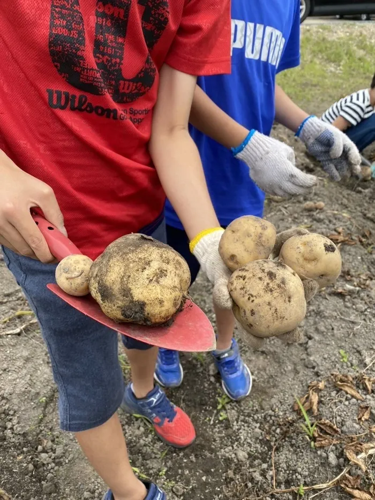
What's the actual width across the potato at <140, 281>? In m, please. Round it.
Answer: 0.10 m, roughly.
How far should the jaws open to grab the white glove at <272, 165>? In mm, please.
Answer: 84 mm, roughly.
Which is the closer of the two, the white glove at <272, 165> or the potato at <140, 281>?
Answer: It's the potato.
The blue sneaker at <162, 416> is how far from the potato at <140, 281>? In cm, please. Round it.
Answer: Roughly 45 cm in a straight line.
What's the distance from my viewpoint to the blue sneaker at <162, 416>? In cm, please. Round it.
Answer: 107 cm or so.
